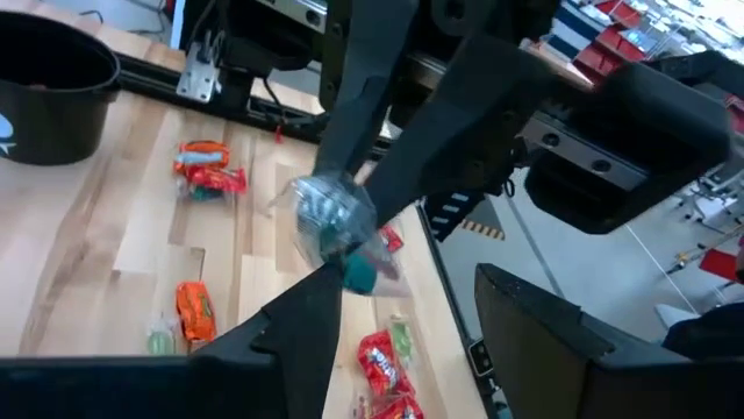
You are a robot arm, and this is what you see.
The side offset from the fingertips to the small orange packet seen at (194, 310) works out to 20 cm left.
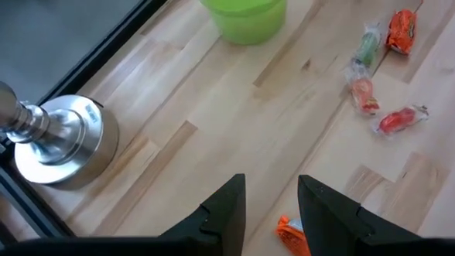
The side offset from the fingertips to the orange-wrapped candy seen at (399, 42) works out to 19 cm right.
